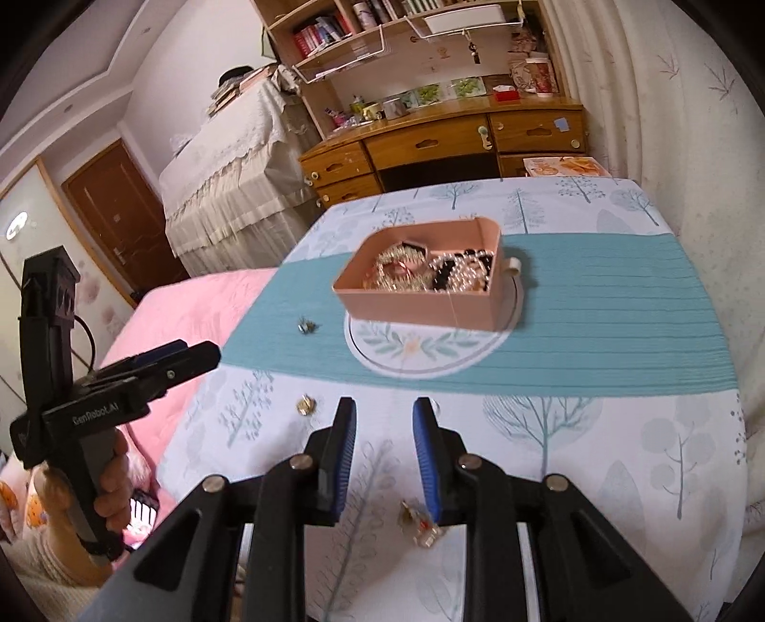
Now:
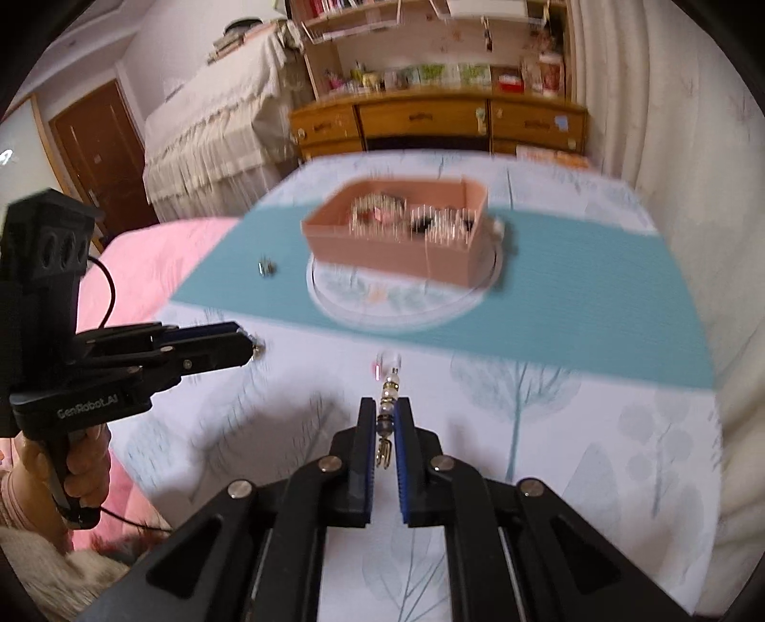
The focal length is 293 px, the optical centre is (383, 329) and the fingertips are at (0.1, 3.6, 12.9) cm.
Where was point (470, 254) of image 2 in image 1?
[491, 296]
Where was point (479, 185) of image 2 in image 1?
[492, 222]
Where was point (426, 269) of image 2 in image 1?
[453, 316]
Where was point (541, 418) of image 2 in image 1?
[567, 444]
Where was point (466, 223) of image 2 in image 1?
[485, 265]
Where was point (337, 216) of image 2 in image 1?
[365, 272]
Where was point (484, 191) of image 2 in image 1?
[498, 227]
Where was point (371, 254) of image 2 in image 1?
[400, 306]
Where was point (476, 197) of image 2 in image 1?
[491, 235]
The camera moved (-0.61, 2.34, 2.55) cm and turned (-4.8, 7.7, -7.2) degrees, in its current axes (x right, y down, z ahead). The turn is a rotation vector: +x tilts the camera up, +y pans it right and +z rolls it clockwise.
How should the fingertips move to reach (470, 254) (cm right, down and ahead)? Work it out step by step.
Match in image 1: (491, 296)
Lens distortion: too large to triangulate
Depth by eye ≈ 22.1 cm
Right of the camera ≈ 6.9 cm
Down from the camera ≈ -6.0 cm
Offset = (right, down, depth) - fingertips = (6.9, -6.0, 22.1) - (0.1, 3.6, 12.9) = (6.8, -9.6, 9.2) cm
Would closing now pinch that exact spot? no
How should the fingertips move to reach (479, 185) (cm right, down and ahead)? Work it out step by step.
Match in image 1: (492, 222)
Lens distortion: too large to triangulate
Depth by eye ≈ 27.4 cm
Right of the camera ≈ 10.2 cm
Down from the camera ≈ -15.4 cm
Offset = (right, down, depth) - fingertips = (10.2, -15.4, 27.4) - (0.1, 3.6, 12.9) = (10.1, -19.0, 14.5) cm
Would closing now pinch that exact spot? no
